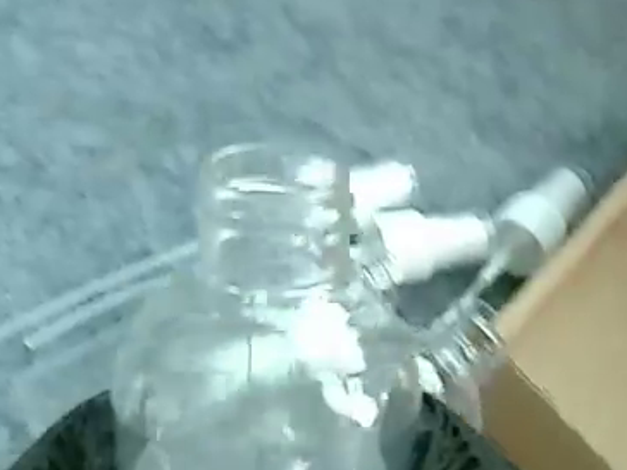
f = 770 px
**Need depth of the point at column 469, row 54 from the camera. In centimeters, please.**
Somewhere near 30.7 centimeters.

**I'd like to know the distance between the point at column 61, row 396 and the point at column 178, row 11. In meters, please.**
Somewhere around 0.149 meters.

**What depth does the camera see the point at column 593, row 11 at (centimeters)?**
I'd say 33.3 centimeters.

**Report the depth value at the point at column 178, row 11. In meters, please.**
Depth: 0.288 meters.

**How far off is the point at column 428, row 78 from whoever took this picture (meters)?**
0.297 meters, roughly.

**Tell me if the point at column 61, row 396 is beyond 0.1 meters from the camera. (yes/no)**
Yes

